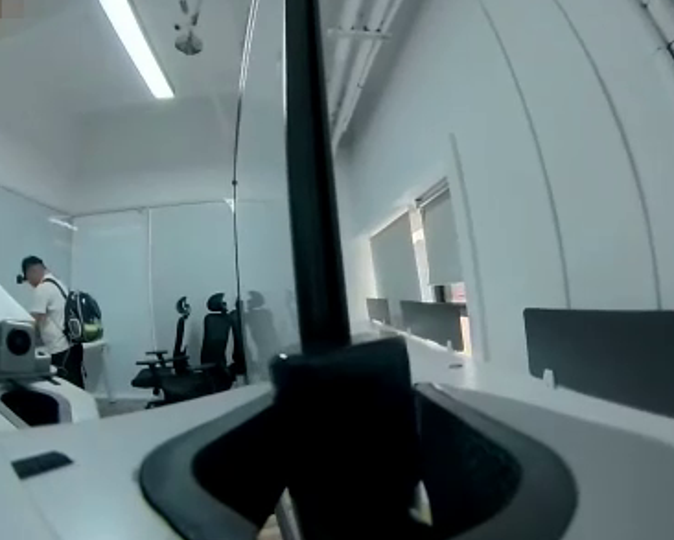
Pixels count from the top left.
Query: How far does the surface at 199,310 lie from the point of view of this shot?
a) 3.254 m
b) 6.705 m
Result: a
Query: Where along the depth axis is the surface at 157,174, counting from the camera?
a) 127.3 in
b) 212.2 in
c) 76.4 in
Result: a
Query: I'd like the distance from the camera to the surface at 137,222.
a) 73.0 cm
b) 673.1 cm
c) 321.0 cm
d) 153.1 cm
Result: c
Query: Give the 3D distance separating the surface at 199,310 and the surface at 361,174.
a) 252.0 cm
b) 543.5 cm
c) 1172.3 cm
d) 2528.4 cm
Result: a
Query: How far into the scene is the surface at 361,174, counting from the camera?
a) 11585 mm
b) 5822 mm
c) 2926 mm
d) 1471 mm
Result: c
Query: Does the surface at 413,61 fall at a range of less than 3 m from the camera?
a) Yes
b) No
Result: a
